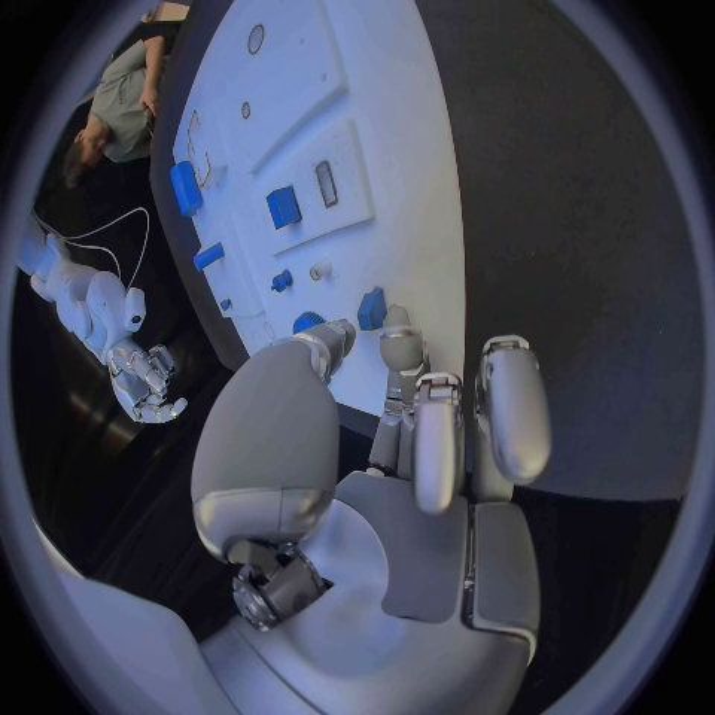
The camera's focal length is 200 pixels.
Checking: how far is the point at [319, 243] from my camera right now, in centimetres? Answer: 15.0 cm.
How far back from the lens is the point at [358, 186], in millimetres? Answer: 106 mm.
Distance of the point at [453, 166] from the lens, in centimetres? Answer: 8.0 cm.
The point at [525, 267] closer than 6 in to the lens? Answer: Yep.
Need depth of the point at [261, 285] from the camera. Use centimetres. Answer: 22.3 cm.
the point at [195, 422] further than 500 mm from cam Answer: Yep.
